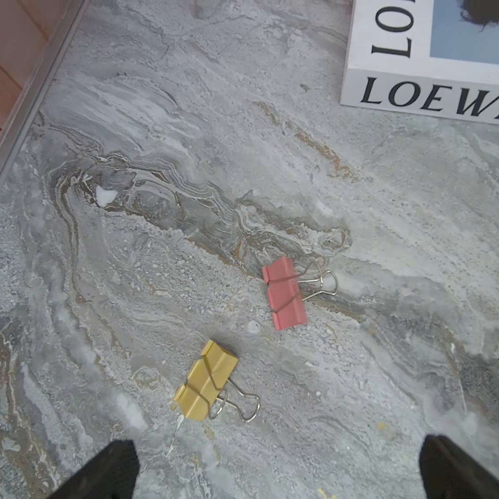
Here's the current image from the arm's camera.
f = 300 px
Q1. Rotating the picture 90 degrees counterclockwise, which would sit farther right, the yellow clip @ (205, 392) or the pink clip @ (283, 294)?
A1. the yellow clip

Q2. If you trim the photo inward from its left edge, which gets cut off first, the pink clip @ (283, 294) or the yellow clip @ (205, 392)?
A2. the yellow clip

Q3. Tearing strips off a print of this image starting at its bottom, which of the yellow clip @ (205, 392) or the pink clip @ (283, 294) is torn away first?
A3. the yellow clip

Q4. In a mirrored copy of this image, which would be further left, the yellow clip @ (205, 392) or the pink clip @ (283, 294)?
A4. the pink clip

